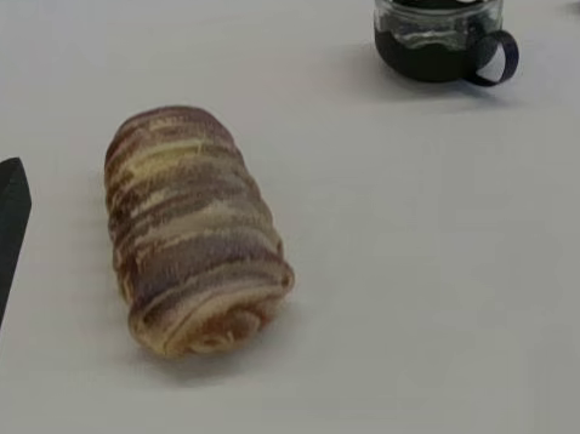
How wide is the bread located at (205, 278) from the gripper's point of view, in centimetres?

Somewhere near 6.6 cm.

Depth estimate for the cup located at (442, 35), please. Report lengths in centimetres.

Approximately 44.1 cm.

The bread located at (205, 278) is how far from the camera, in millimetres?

Somewhere near 297 mm.

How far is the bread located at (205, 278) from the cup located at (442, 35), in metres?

Around 0.226 m.

